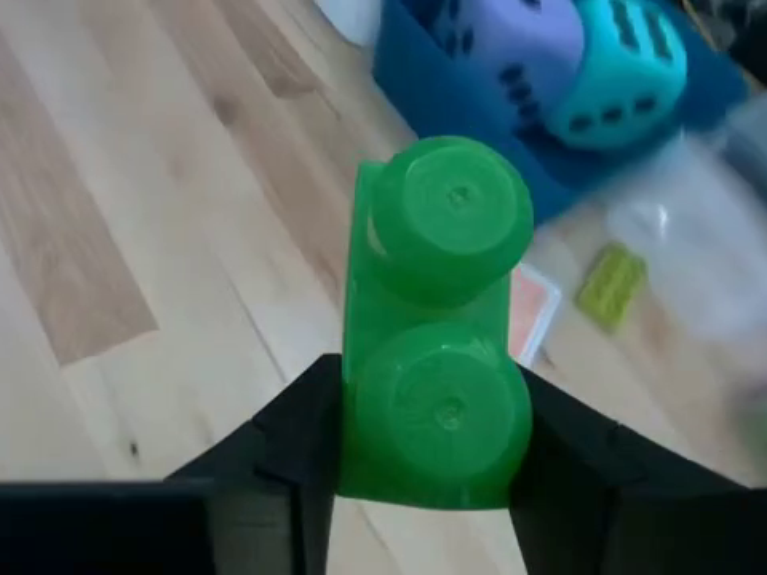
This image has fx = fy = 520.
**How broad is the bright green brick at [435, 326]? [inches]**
About 1.1 inches, judging by the image.

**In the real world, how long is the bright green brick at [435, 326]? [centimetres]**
Probably 5.8 centimetres.

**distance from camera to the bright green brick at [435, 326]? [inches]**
Close to 3.2 inches.

